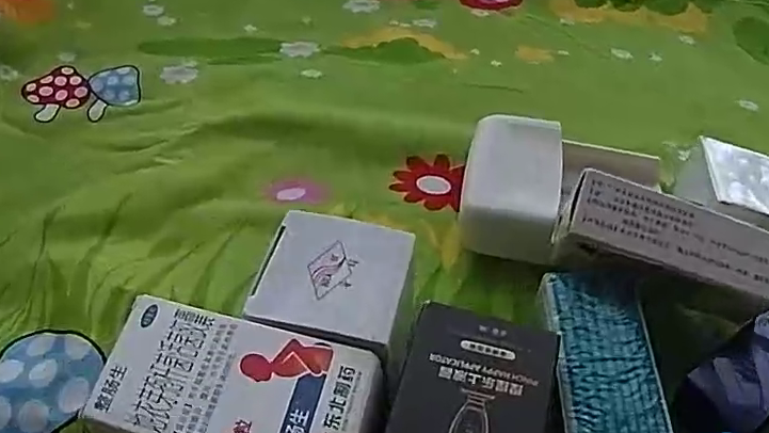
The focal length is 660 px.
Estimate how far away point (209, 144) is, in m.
0.268
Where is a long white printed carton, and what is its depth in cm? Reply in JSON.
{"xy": [676, 243], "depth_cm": 19.0}
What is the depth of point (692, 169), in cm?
24.5
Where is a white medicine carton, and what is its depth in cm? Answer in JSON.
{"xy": [241, 414], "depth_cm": 14.7}
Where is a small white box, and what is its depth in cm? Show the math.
Pixel: (333, 277)
Edges: (267, 259), (410, 298)
Span in pixels = sqrt((410 - 267)^2 + (298 - 259)^2) = 148 px
True span ≈ 4.1 cm
Distance from the camera = focal length * true span / span in pixels = 660 * 4.1 / 148 = 18.3 cm
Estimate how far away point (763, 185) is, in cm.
23.0
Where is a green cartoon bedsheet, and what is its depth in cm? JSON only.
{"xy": [229, 126], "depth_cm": 27.6}
